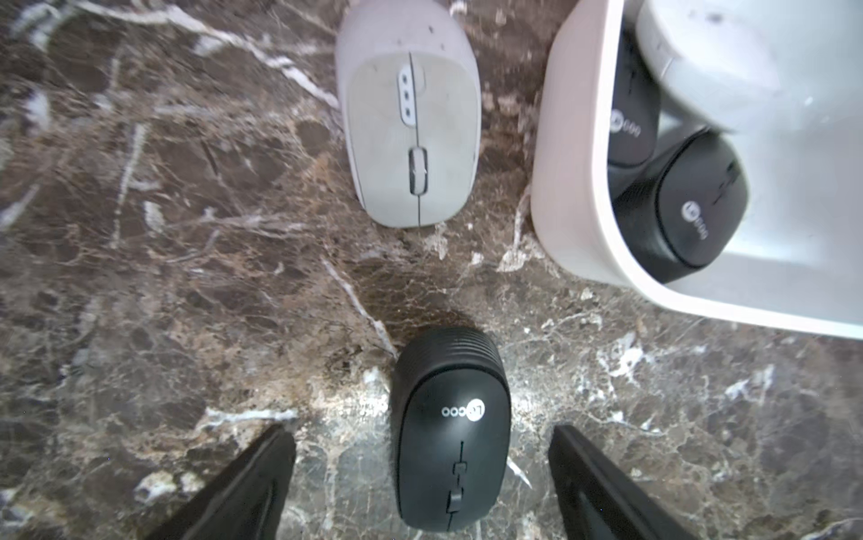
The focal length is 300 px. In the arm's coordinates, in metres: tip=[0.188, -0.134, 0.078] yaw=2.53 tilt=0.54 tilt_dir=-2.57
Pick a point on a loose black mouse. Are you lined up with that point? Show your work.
Loose black mouse: at (450, 435)
Spot straight below the gripper: (400, 388)
Error right in the image: about 0.022 m
Error up in the image: about -0.019 m
Image right, in the arm's axes = (cos(yaw), sin(yaw)) = (cos(2.53), sin(2.53)) = (-0.819, 0.574)
Image up, in the arm's axes = (-sin(yaw), cos(yaw)) = (-0.574, -0.819)
Move = error right * image right + error up * image up = 0.022 * (-0.819, 0.574) + (-0.019) * (-0.574, -0.819) = (-0.007, 0.028) m
New position = tip + move = (0.188, -0.134) + (-0.007, 0.028) = (0.181, -0.106) m
Distance to move = sqrt((-0.007)^2 + 0.028^2) = 0.029 m
Lined up (within 0.02 m)? 0.029 >= 0.02, so no
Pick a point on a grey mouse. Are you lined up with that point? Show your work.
Grey mouse: at (411, 121)
Spot straight below the gripper: (400, 388)
Error right in the image: about 0.002 m
Error up in the image: about 0.108 m
Image right, in the arm's axes = (cos(yaw), sin(yaw)) = (cos(2.53), sin(2.53)) = (-0.819, 0.574)
Image up, in the arm's axes = (-sin(yaw), cos(yaw)) = (-0.574, -0.819)
Move = error right * image right + error up * image up = 0.002 * (-0.819, 0.574) + 0.108 * (-0.574, -0.819) = (-0.064, -0.087) m
New position = tip + move = (0.188, -0.134) + (-0.064, -0.087) = (0.124, -0.221) m
Distance to move = sqrt((-0.064)^2 + (-0.087)^2) = 0.108 m
Lined up (within 0.02 m)? 0.108 >= 0.02, so no
